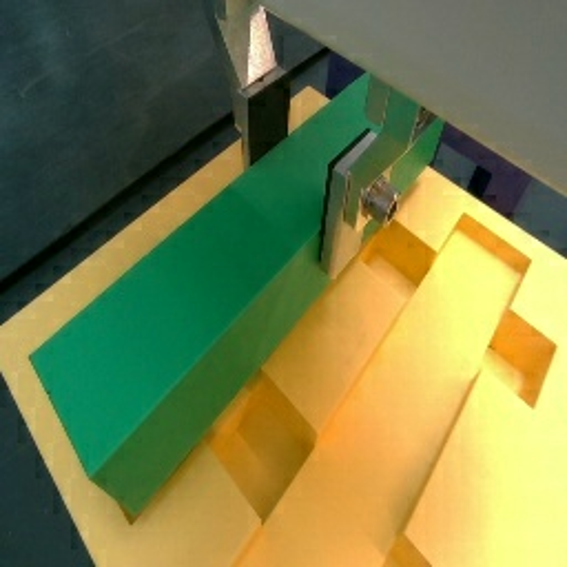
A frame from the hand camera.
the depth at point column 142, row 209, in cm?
27.1cm
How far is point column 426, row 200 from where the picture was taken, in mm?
205mm
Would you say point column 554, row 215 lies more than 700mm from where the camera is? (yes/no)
no
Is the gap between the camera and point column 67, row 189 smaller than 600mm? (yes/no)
yes
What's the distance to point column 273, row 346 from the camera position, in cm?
14.0cm
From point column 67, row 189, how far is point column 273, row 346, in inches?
7.8in
